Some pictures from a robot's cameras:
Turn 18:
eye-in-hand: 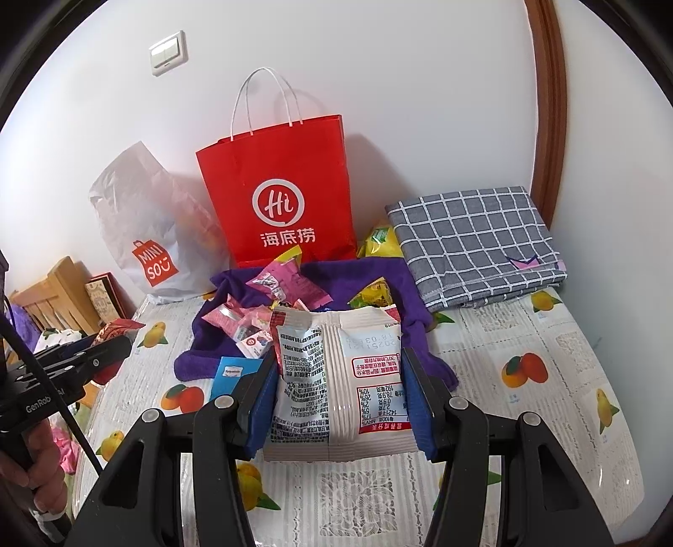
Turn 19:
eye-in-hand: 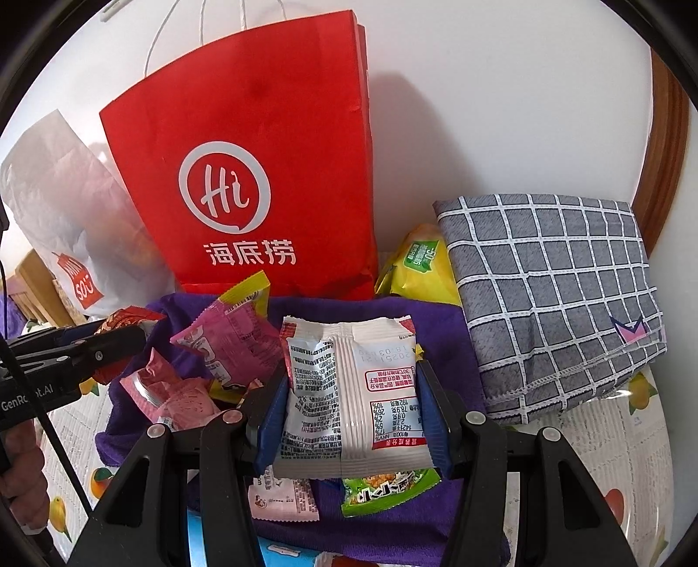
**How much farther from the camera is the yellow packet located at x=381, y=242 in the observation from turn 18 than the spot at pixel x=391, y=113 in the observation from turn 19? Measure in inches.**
8.6 inches.

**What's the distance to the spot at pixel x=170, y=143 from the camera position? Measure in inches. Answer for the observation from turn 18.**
15.7 inches.

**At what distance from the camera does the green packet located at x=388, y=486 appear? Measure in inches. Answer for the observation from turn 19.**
5.5 inches.

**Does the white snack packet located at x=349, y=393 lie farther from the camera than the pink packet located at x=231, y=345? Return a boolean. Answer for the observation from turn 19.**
False

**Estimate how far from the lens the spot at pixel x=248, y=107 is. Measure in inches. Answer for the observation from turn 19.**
5.2 inches.

